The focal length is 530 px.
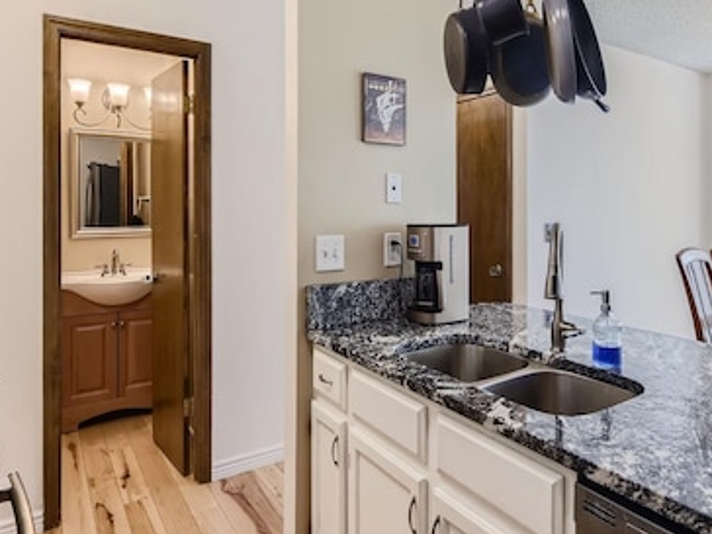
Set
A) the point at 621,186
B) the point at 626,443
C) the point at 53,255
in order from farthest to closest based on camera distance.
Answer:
the point at 621,186
the point at 53,255
the point at 626,443

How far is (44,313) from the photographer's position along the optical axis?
2323mm

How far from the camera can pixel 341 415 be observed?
1729mm

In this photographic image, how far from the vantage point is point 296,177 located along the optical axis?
1.83 m

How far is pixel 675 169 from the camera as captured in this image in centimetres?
392

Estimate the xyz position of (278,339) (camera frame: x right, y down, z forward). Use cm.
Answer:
(-37, 35, 284)

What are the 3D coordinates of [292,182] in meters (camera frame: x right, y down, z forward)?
(-0.21, -0.30, 1.85)

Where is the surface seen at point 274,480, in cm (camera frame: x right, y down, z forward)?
(-36, 100, 272)

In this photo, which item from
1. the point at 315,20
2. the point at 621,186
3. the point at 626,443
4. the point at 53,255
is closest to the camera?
the point at 626,443

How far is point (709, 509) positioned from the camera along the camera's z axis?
0.74 m

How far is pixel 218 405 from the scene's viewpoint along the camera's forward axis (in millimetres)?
2709

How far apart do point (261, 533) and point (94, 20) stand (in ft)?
7.29

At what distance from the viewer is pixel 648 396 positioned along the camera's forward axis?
1.19 meters

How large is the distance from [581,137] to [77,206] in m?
3.37

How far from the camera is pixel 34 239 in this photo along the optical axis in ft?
7.47

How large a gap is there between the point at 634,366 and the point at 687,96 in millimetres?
3614

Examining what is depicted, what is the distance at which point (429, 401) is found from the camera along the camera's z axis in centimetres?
133

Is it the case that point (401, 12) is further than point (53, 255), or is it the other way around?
point (53, 255)

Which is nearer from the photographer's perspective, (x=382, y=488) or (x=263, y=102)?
(x=382, y=488)

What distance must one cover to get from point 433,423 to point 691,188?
389cm

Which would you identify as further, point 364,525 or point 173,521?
point 173,521

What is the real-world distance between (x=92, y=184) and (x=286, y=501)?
105 inches

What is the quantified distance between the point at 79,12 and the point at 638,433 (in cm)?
250
